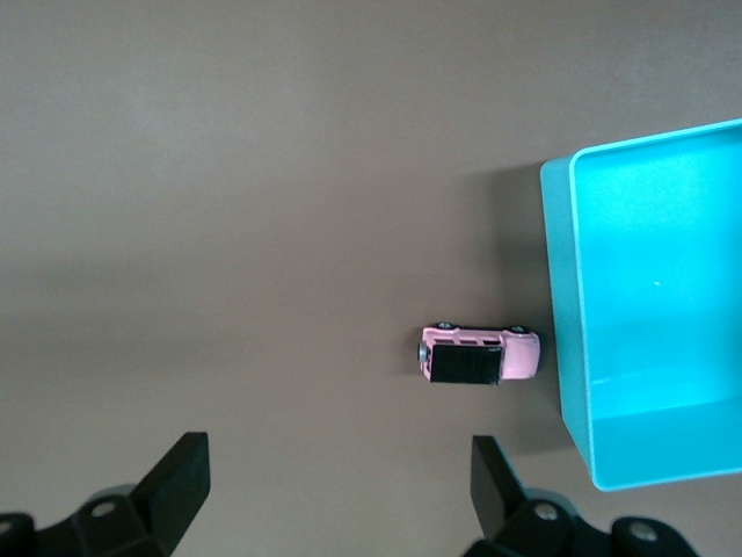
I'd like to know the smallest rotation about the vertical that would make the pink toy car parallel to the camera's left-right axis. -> About 2°.
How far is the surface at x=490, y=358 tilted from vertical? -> About 87°.
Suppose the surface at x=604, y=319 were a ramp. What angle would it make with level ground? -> About 1°.
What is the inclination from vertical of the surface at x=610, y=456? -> About 4°.
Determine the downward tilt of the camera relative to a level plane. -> About 76°.
